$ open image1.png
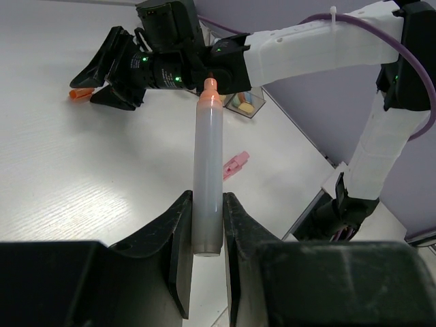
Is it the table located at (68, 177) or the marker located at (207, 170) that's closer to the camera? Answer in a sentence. It's the marker.
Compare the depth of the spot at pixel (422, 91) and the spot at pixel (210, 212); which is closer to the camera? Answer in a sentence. The spot at pixel (210, 212) is nearer.
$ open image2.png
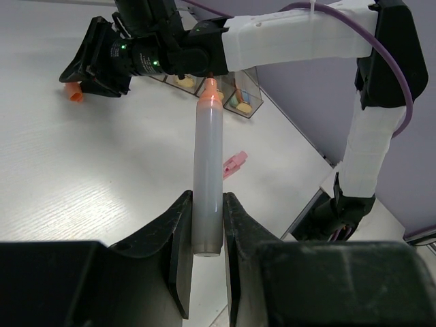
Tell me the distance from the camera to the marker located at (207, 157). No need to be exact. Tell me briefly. Approximately 127 mm.
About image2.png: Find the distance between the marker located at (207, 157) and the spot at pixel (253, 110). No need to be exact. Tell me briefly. Straight line: 565 mm.
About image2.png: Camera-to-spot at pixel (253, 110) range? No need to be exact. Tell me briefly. Around 668 mm.
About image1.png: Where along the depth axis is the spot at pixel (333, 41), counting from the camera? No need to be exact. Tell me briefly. Looks like 311 mm.
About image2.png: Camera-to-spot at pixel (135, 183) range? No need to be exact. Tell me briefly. About 432 mm.
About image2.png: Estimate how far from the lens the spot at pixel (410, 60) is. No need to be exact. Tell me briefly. 300 mm or so.
